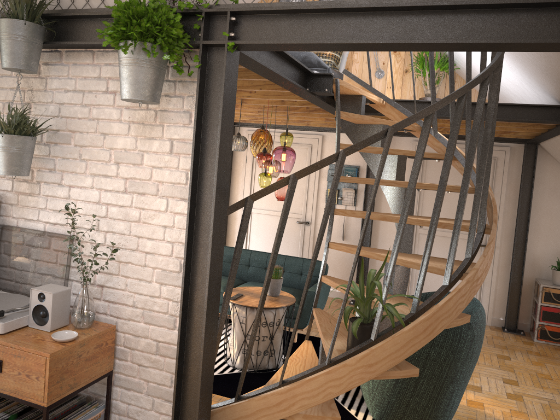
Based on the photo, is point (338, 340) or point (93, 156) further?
point (338, 340)

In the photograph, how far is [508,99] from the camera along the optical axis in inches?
206

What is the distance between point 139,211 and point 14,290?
0.91 metres

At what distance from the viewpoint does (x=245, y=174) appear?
7353mm

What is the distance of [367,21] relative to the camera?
1.98 m

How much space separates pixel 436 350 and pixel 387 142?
5.61 ft

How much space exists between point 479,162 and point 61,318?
2.35 meters

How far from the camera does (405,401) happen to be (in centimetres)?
338

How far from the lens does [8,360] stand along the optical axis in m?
2.12

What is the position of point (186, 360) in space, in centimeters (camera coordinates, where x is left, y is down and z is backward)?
(45, 81, -230)

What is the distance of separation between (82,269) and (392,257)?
59.3 inches

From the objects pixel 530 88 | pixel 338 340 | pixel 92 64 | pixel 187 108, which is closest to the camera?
pixel 187 108

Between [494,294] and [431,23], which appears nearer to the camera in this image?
[431,23]

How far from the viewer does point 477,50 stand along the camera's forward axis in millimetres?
1883

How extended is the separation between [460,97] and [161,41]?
150cm

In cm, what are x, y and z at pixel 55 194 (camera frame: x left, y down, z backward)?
(120, 3, -260)

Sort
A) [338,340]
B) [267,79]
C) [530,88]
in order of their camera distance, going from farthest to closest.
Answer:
1. [530,88]
2. [267,79]
3. [338,340]

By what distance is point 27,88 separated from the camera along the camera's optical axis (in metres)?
2.65

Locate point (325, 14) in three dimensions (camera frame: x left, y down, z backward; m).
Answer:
(-0.19, -0.74, -2.04)

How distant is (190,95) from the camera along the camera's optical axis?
7.58ft

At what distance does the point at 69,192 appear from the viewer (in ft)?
8.41

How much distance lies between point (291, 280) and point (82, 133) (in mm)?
3541

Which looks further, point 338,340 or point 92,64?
point 338,340
